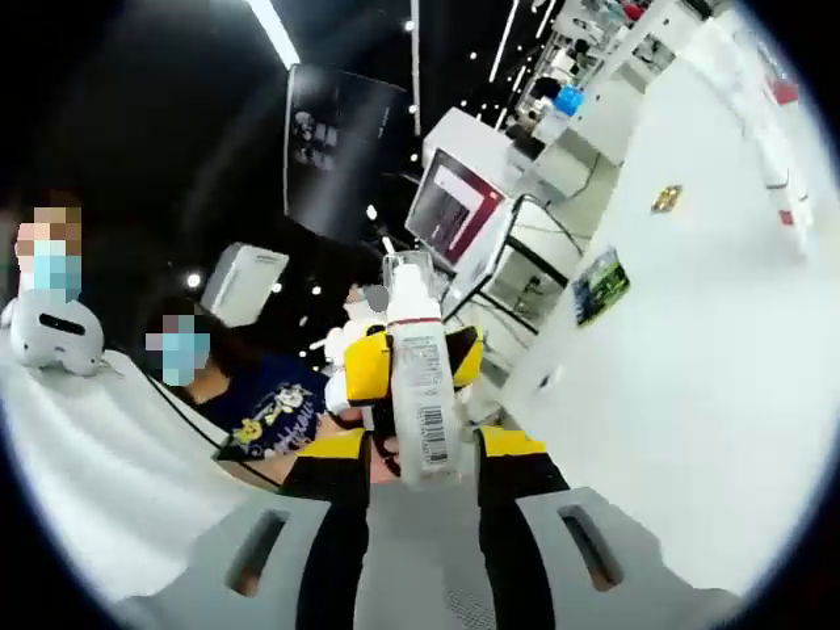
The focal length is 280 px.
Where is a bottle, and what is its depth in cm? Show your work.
Pixel: (427, 423)
Edges: (392, 372), (449, 364)
Size in pixels = sqrt((449 - 392)^2 + (372 - 364)^2) = 58 px
Actual size ≈ 2.5 cm
Depth = focal length * actual size / size in pixels = 280 * 2.5 / 58 = 12.1 cm
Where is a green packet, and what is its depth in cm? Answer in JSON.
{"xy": [599, 288], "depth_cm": 40.4}
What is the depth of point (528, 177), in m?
3.77
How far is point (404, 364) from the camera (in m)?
0.12
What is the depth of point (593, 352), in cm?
33.2
